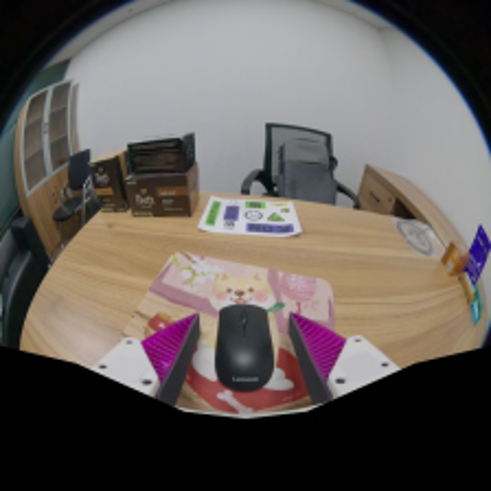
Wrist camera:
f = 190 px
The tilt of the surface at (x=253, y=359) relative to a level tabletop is 6 degrees.
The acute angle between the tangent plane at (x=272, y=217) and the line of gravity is 88 degrees.
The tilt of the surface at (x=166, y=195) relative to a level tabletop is 87 degrees.
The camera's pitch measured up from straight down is 49 degrees.
